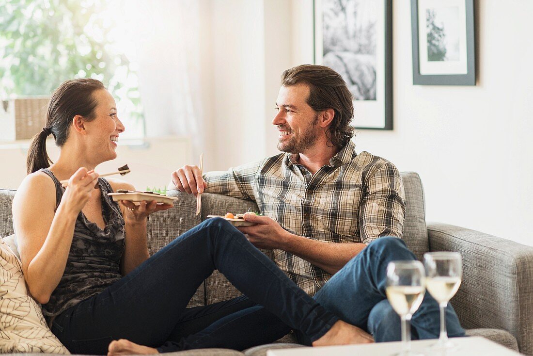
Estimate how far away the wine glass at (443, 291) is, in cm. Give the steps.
Edges: (442, 251), (442, 347)
Actual size ~ 19.6 cm
Apparent size = 347 - 251 = 96 px
Focal length ~ 1090 px
Depth = focal length * actual size / apparent size = 1090 * 19.6 / 96 = 222.5 cm
